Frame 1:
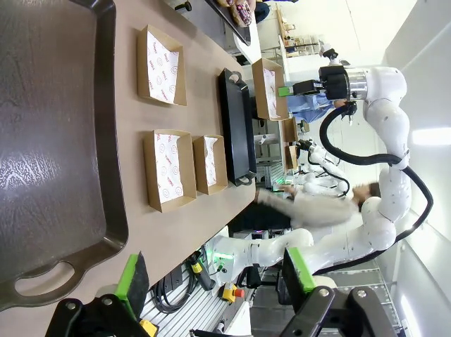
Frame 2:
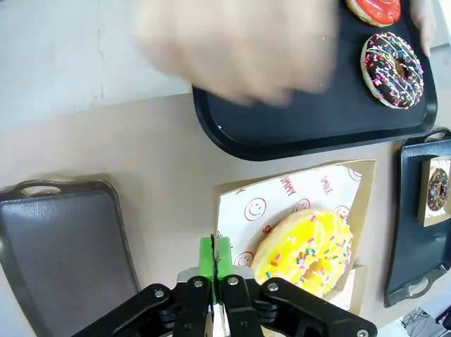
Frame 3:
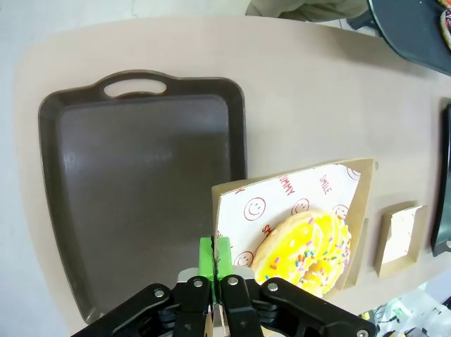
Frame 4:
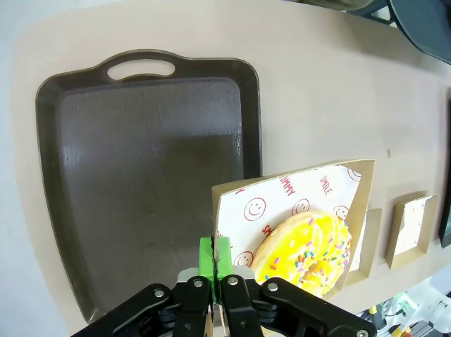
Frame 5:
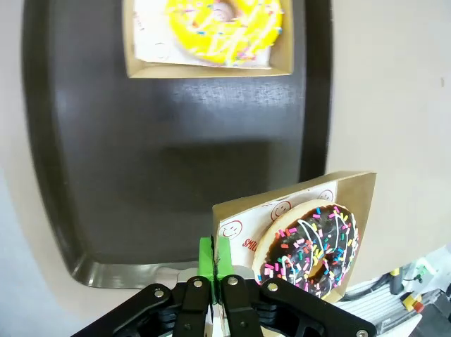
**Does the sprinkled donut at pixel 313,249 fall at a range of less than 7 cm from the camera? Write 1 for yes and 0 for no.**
0

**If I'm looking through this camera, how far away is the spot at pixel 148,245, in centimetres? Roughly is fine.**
27

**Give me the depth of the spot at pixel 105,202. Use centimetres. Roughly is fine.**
25

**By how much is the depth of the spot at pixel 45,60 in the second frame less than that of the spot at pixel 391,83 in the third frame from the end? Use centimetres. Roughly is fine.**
8

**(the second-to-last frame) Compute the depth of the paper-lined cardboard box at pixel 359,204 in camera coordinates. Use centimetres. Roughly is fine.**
20

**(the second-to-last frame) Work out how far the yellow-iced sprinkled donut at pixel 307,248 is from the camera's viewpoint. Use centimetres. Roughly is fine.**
16

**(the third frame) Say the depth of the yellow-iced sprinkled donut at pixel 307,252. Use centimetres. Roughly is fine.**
16

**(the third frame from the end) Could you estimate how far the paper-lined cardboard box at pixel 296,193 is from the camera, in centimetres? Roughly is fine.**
17

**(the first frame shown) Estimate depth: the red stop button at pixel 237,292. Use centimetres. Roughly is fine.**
109

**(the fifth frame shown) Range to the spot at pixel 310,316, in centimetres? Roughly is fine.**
8

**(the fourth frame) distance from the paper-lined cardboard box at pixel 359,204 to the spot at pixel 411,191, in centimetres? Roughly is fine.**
36

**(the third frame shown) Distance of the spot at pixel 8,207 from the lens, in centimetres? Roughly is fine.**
32

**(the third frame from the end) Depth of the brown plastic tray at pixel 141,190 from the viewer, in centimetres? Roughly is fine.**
35

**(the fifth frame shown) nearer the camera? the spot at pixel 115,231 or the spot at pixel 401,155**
spot at pixel 115,231

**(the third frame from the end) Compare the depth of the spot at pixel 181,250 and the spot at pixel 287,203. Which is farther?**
spot at pixel 181,250

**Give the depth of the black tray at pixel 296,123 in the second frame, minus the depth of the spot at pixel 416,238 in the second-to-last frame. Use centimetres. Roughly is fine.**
-21

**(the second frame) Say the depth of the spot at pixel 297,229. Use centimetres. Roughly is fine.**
16

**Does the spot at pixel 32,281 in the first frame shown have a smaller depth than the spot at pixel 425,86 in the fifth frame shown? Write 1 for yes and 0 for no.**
1

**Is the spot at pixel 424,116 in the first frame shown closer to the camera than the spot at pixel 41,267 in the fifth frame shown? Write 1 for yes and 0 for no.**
0

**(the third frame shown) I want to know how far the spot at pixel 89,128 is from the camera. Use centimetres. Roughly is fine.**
32

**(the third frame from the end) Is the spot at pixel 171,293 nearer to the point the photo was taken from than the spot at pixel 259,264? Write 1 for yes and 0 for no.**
1

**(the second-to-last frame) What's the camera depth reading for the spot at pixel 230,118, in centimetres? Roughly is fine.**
33

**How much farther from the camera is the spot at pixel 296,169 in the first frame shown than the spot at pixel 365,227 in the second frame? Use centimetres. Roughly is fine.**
245

